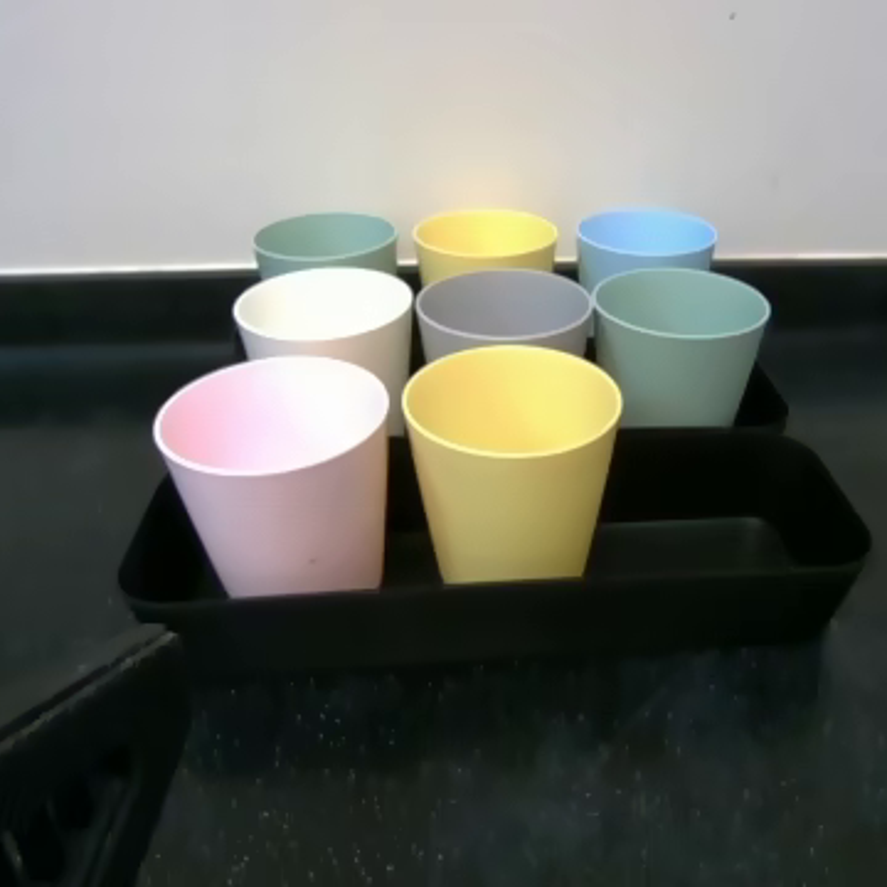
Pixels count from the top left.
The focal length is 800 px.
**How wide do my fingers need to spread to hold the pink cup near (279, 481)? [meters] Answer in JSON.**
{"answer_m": 0.068}

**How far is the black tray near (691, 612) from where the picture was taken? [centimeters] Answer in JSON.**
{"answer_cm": 28.6}

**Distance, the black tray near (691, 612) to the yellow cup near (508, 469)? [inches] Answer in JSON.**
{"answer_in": 3.5}

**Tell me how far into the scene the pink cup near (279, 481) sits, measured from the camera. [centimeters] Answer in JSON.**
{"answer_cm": 24.4}

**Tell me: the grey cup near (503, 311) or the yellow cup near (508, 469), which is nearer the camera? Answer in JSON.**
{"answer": "yellow cup"}

